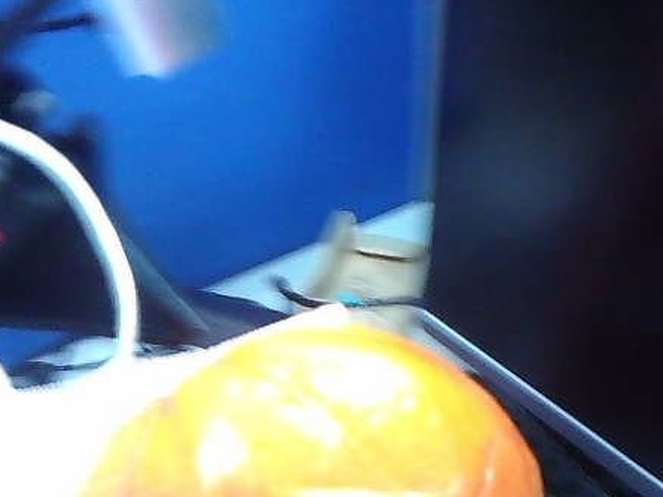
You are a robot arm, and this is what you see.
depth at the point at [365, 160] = 664 mm
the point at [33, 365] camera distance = 570 mm
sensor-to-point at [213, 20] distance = 183 mm
